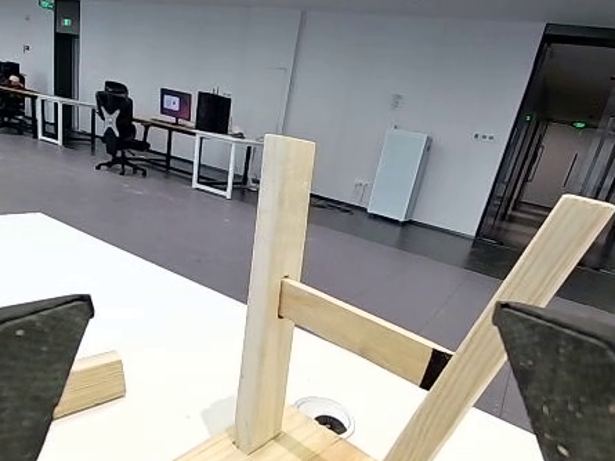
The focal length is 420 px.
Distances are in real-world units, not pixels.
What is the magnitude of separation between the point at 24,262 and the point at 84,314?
580 mm

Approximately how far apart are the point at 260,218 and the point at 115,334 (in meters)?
0.262

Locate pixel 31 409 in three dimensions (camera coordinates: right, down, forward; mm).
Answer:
(-48, 31, 69)

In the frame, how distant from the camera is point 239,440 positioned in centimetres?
27.9

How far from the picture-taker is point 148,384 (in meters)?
0.357

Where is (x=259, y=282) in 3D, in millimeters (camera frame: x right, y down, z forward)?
(-32, 34, 272)

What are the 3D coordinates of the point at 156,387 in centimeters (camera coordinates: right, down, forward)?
(-13.4, 13.9, 35.7)

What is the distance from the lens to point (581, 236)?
0.187m

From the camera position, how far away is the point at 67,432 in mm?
284

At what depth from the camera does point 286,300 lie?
0.274 meters

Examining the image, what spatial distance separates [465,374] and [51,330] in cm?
18.3

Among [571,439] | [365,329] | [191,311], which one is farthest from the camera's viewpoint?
[191,311]

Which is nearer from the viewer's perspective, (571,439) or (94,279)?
(571,439)

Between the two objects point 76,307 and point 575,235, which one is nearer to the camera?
point 76,307

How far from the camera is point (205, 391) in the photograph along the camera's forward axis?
14.36 inches

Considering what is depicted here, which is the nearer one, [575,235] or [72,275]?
[575,235]

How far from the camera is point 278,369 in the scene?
0.945ft

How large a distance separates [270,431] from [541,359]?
25.4 cm

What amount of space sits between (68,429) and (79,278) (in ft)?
0.997

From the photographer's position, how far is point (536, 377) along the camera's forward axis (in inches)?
3.12

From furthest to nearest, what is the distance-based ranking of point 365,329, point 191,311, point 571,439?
point 191,311 → point 365,329 → point 571,439

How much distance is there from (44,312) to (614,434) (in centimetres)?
9.5

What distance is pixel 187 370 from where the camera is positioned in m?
0.392
